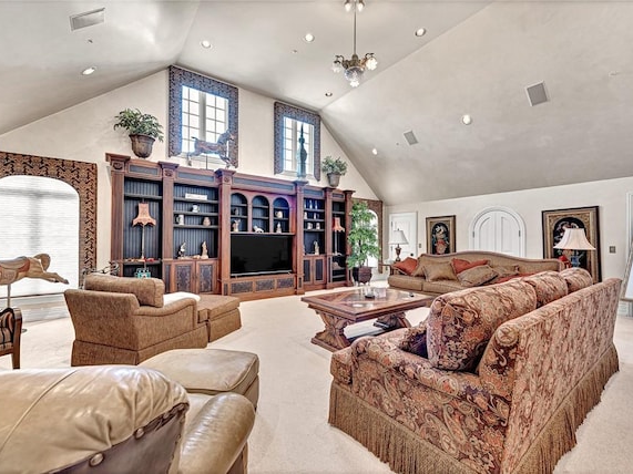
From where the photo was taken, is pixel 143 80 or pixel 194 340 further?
pixel 143 80

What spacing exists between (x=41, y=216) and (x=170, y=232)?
1.75 meters

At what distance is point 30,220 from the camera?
4656mm

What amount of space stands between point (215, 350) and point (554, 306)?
1.96m

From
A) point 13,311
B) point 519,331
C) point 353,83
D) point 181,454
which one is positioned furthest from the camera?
point 353,83

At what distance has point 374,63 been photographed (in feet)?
11.1

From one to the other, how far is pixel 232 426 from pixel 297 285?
18.7 ft

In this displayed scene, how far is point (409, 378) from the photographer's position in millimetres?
1523

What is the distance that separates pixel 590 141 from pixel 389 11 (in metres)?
3.83

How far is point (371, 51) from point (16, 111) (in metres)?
5.12

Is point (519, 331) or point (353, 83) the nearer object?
point (519, 331)

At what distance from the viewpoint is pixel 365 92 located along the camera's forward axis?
6.28 m

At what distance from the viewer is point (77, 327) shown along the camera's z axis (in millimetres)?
2716

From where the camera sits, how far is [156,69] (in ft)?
17.8

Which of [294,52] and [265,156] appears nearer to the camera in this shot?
[294,52]

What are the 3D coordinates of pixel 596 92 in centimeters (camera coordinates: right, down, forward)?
(399, -205, 424)

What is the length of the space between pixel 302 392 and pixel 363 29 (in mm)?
4861

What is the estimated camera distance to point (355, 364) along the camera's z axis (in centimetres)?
185

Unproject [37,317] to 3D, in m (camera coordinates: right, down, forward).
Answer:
(-4.04, 1.17, 4.53)

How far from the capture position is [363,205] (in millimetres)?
7851

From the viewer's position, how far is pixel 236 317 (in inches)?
156

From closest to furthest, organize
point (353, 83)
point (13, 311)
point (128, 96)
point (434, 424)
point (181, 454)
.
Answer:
point (181, 454), point (434, 424), point (13, 311), point (353, 83), point (128, 96)

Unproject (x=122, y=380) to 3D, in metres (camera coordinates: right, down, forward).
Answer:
(-0.35, 0.26, 0.56)
